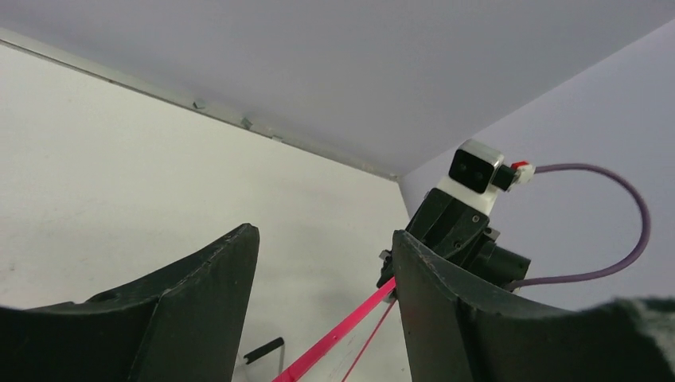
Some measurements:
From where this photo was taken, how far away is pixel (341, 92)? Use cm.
Roughly 69.2 centimetres from the viewpoint.

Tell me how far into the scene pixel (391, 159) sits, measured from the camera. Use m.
Its depth is about 0.963 metres.

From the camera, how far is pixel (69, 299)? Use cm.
It's about 35.8 centimetres away.

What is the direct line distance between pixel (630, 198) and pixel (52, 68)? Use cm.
Around 100.8 centimetres.

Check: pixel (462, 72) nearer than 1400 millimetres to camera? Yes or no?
Yes.

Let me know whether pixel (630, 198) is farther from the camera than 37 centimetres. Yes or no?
Yes.

